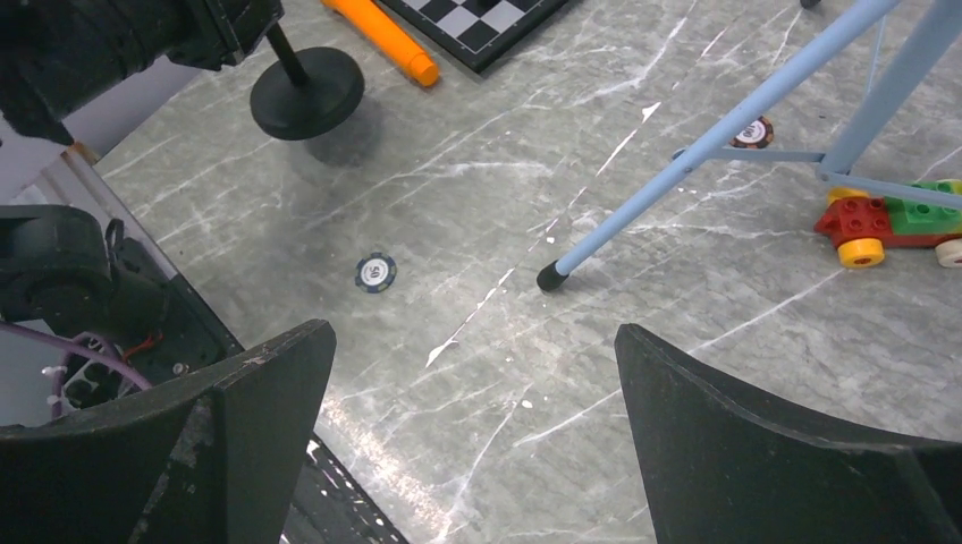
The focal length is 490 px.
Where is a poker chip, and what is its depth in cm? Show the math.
Pixel: (376, 277)
Edge pixels: (356, 273), (396, 273)
Size in pixels = 396 − 356 = 40 px
Actual size ≈ 3.8 cm
Depth = focal length × actual size / size in pixels = 490 × 3.8 / 40 = 46.5 cm
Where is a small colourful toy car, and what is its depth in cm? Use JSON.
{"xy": [870, 223], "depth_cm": 35.7}
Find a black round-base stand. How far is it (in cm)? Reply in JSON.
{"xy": [309, 90], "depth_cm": 47.7}
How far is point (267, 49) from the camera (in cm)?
61.7
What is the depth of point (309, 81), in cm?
48.1
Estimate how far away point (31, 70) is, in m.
0.259
